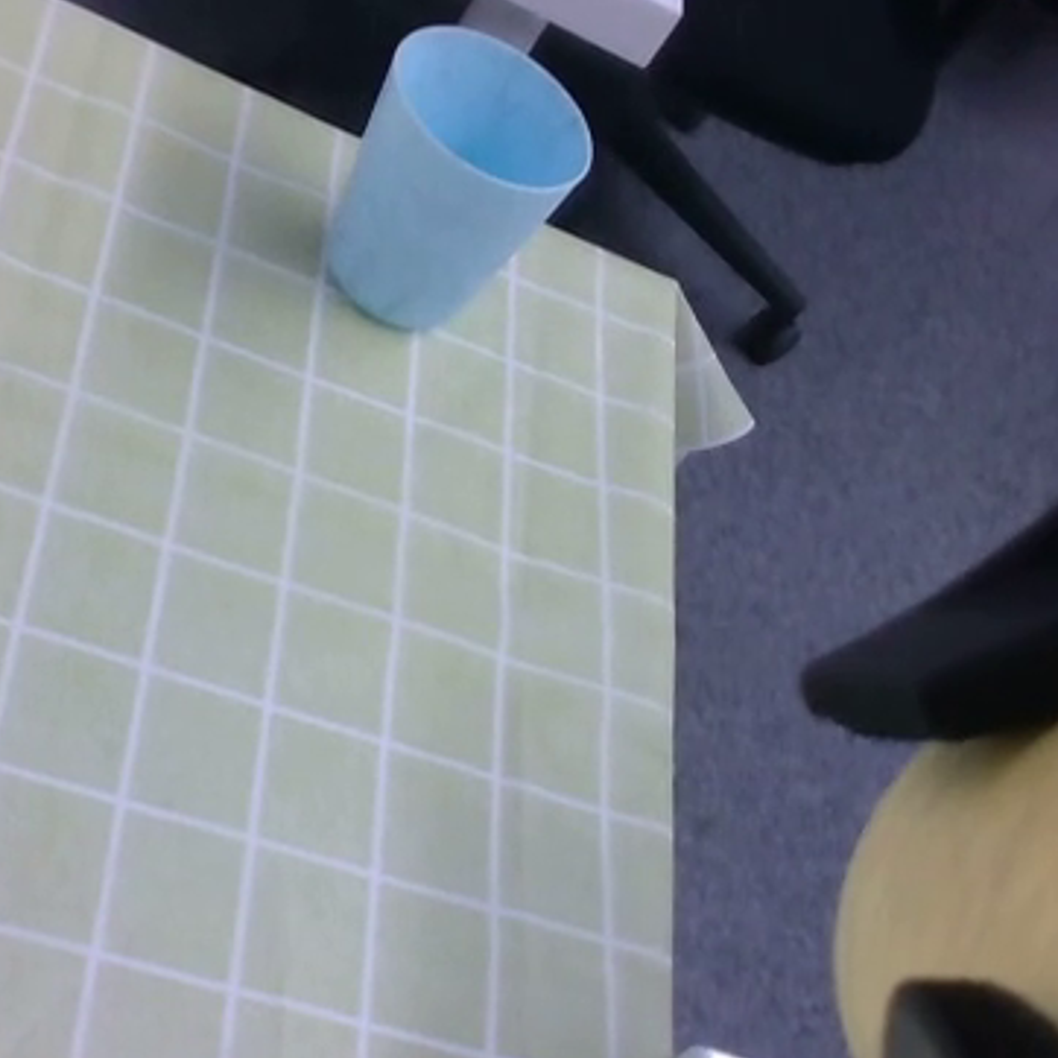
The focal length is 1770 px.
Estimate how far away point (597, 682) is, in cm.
65.7
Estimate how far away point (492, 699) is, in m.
0.629
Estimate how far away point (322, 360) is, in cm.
69.7
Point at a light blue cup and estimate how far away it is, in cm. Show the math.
Position in the image: (477, 141)
Opposite edges: (340, 286), (533, 63)
Apparent size = sqrt((533 - 340)**2 + (286 - 63)**2) = 295 px
Physical size ~ 11.4 cm
Distance = focal length * physical size / apparent size = 1770 * 11.4 / 295 = 68.4 cm
